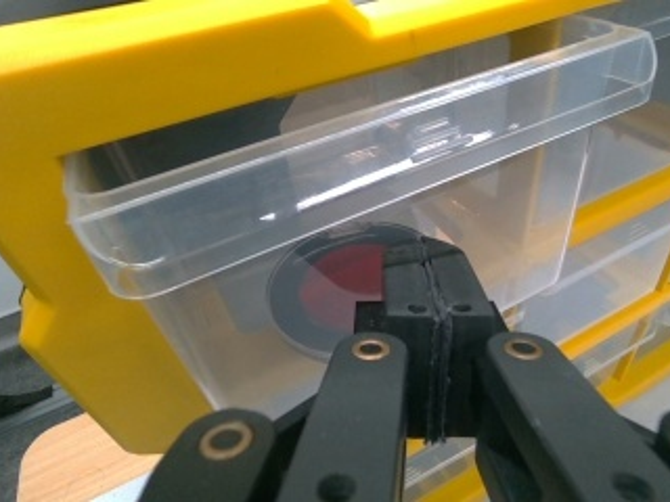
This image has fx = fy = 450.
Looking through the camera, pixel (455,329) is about 3.2in away.
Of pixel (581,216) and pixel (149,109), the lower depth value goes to pixel (149,109).
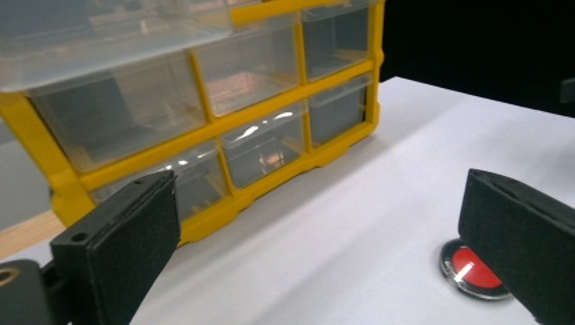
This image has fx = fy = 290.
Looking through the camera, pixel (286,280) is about 10.7in away.
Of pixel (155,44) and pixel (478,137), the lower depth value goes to pixel (155,44).
